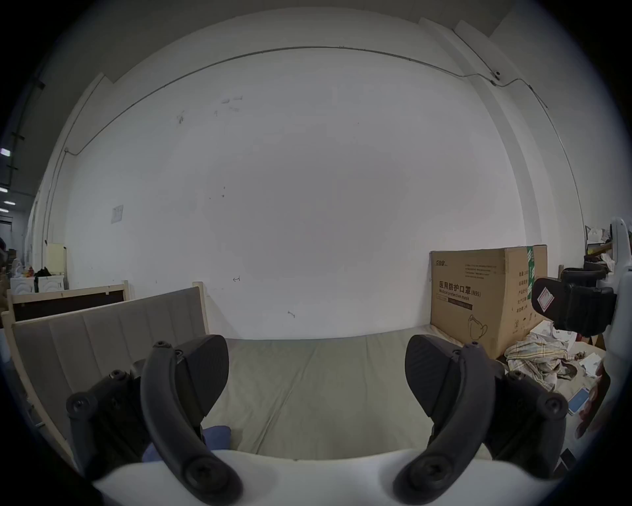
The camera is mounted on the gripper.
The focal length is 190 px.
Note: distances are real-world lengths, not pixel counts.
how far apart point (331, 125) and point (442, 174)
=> approx. 89.0 centimeters
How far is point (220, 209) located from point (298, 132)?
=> approx. 73.7 centimeters
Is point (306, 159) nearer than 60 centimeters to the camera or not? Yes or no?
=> no
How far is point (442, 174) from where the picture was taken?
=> approx. 110.9 centimeters
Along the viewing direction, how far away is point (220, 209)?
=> approx. 109.3 centimeters
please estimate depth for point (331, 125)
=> approx. 112.1 centimeters
